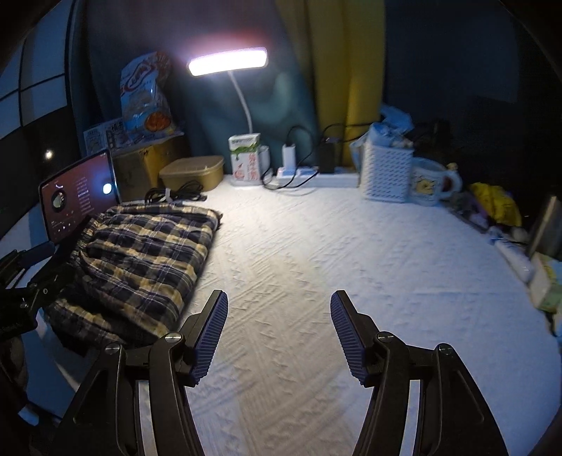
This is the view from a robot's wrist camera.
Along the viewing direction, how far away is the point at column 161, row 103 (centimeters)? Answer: around 43.6 cm
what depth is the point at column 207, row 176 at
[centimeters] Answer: around 47.6 cm
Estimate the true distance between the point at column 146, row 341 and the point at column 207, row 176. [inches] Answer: around 15.5 in
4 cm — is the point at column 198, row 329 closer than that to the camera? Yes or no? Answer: no
